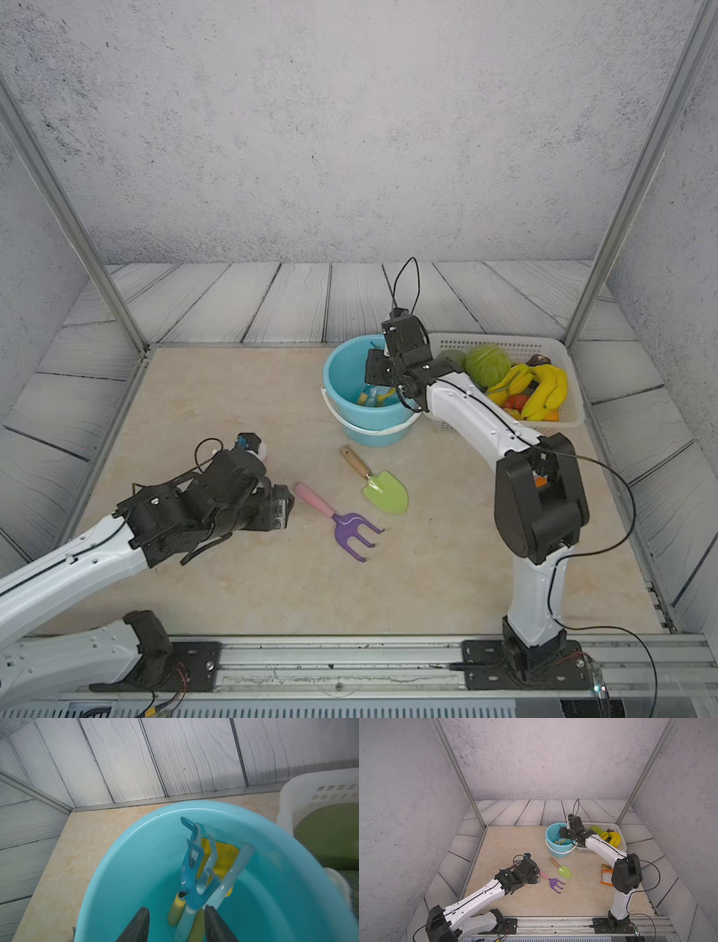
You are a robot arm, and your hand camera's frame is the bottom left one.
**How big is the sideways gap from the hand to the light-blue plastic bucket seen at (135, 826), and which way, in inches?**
left: 2.0 in

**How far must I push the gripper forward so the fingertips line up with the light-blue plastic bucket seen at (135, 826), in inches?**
2.9 in

